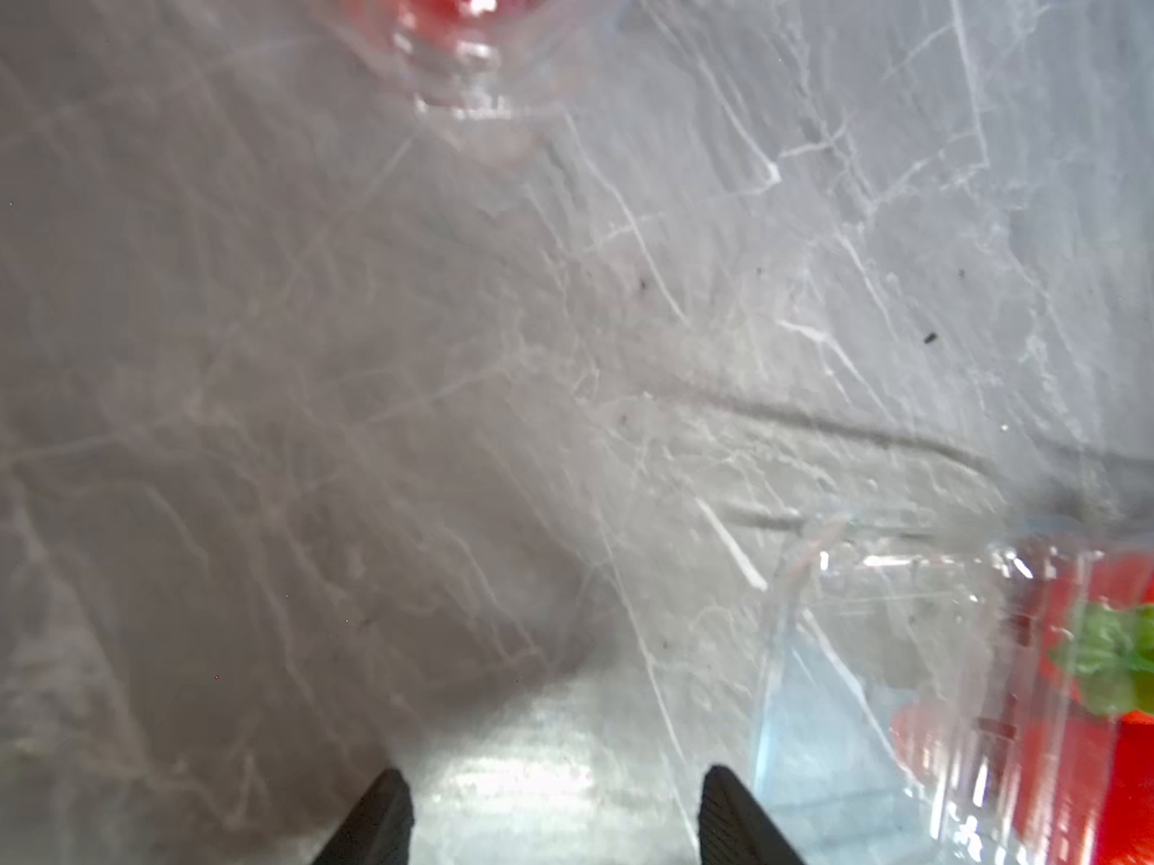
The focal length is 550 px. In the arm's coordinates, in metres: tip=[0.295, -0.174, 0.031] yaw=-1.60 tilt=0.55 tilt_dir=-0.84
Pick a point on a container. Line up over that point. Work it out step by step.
Container: at (930, 759)
Spot straight below the gripper: (529, 747)
Offset right in the picture ≈ 0.122 m
Offset up in the picture ≈ -0.029 m
Picture right, in the arm's axes = (cos(yaw), sin(yaw)) = (cos(-1.60), sin(-1.60)) = (-0.029, -1.000)
Picture up, in the arm's axes = (-sin(yaw), cos(yaw)) = (1.000, -0.029)
Move = offset right × picture right + offset up × picture up = 0.122 × (-0.029, -1.000) + (-0.029) × (1.000, -0.029) = (-0.033, -0.121) m
Target = tip + move = (0.295, -0.174) + (-0.033, -0.121) = (0.262, -0.295) m
Length of the move = √((-0.033)² + (-0.121)²) = 0.125 m
Already lined up (within 0.02 m)? 0.125 ≥ 0.02, so no
